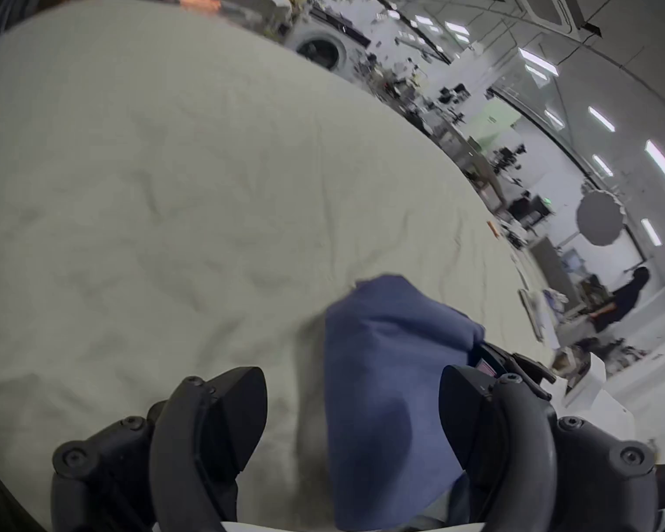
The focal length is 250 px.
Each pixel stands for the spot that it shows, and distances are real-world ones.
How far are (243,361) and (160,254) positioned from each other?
0.078 metres

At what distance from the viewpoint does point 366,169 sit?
357 millimetres

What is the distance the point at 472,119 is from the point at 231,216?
6617 mm

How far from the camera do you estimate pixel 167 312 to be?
11.3cm

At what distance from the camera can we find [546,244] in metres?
2.782

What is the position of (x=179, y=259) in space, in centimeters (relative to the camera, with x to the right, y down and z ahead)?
(-9.2, -0.3, 13.1)

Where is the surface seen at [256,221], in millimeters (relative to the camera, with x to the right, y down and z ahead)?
(-59, -34, 183)

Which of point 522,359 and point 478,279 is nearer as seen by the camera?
point 522,359

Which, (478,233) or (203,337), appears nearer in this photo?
(203,337)

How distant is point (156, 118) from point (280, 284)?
0.202 metres

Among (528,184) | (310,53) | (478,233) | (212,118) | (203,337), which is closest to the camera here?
(203,337)

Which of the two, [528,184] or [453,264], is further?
[528,184]

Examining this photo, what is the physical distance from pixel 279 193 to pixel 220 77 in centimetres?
25.4

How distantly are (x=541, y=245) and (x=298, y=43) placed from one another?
157.41 inches

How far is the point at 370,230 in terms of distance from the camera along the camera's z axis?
27.1cm

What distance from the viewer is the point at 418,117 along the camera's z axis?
422.9cm

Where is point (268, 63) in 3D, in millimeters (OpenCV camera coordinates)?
(-159, -457, 427)

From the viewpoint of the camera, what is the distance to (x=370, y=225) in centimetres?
27.6

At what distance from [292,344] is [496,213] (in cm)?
295.0

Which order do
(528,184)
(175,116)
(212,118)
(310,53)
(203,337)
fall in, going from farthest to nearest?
(528,184), (310,53), (212,118), (175,116), (203,337)

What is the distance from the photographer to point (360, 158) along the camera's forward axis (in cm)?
36.9

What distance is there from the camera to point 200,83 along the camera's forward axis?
0.780 ft

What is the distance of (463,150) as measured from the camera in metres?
5.144
